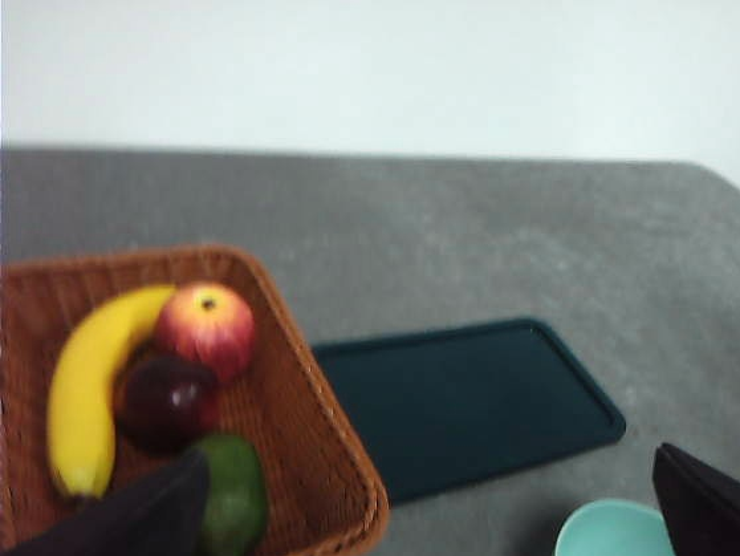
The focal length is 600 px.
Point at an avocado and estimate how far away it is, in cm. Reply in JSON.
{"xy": [234, 523], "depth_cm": 33.5}
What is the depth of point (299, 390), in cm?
42.4
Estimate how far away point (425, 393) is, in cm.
52.4
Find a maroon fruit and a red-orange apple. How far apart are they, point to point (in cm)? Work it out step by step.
Maroon fruit: at (166, 397), depth: about 37.4 cm
Red-orange apple: at (204, 325), depth: about 41.4 cm
Offset across the image: about 4.5 cm
Depth offset = 41.4 - 37.4 = 4.0 cm
Distance = sqrt(offset across the image^2 + depth offset^2) = sqrt(4.5^2 + 4.0^2) = 6.0 cm
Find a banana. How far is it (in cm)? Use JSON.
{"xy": [101, 344], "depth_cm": 40.8}
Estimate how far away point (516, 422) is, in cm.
52.5
